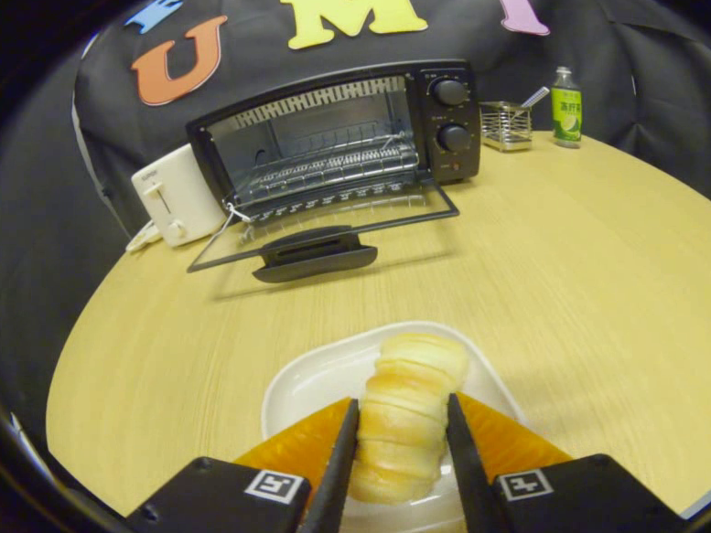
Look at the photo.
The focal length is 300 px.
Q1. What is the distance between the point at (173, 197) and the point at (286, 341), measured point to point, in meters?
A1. Approx. 0.313 m.

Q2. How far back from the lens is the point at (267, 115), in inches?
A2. Approx. 13.0 in.

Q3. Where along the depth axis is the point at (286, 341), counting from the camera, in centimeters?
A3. Approx. 21.5 cm.

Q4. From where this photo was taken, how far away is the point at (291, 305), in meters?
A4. Approx. 0.245 m.

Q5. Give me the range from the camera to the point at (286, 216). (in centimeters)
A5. Approx. 36.6 cm.

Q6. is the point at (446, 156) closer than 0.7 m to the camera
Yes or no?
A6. Yes.

